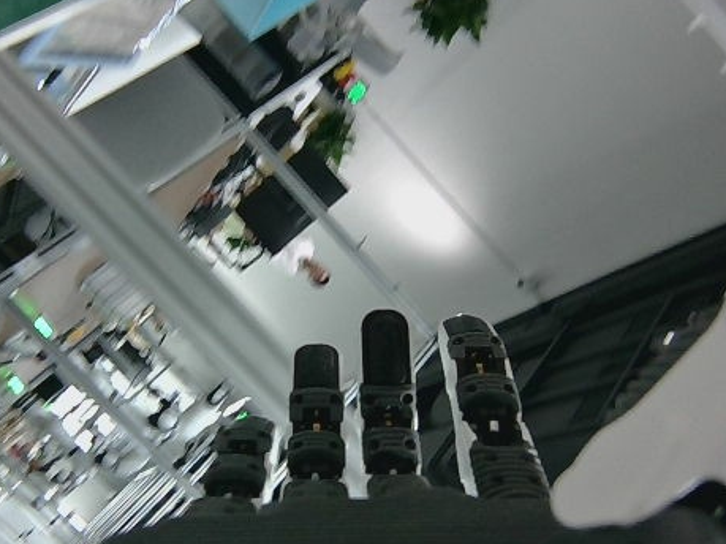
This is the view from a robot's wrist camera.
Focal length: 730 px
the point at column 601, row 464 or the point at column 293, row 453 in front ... the point at column 601, row 464
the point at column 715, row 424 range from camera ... 7.5 centimeters
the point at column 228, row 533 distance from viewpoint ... 8.8 centimeters
